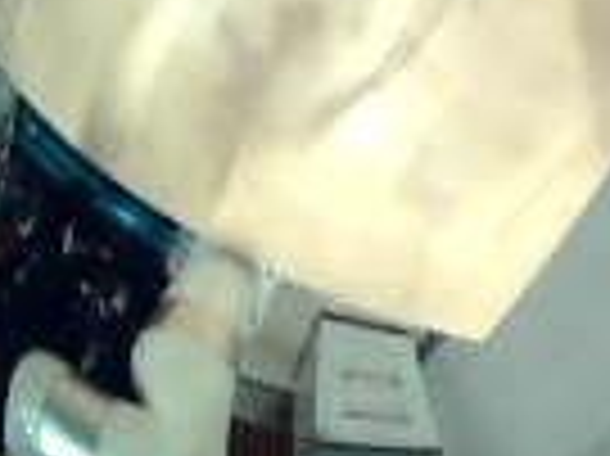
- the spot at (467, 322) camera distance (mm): 429
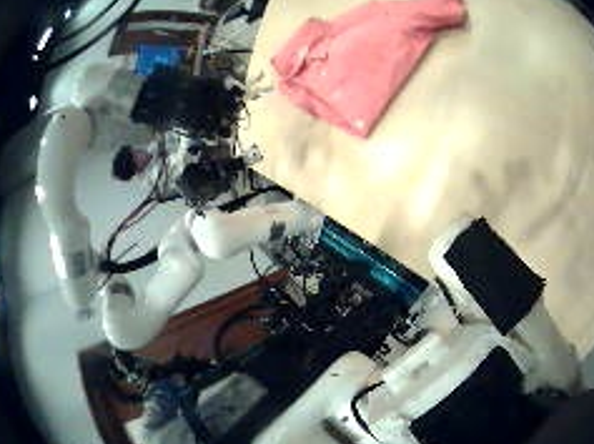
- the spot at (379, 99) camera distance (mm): 279
